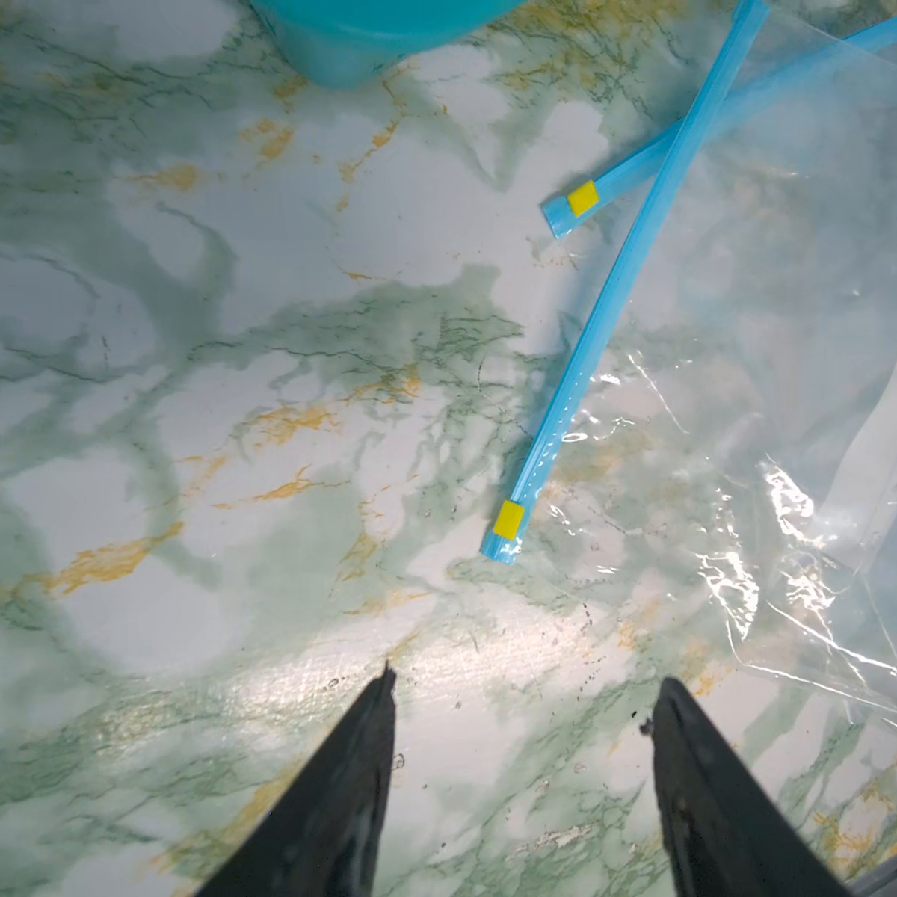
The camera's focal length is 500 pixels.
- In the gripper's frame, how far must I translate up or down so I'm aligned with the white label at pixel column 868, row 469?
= 84 mm down
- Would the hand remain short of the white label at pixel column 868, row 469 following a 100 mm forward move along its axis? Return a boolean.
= True
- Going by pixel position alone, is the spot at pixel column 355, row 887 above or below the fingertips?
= Below
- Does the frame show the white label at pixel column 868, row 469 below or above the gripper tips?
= Above
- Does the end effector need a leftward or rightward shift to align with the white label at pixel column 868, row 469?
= right
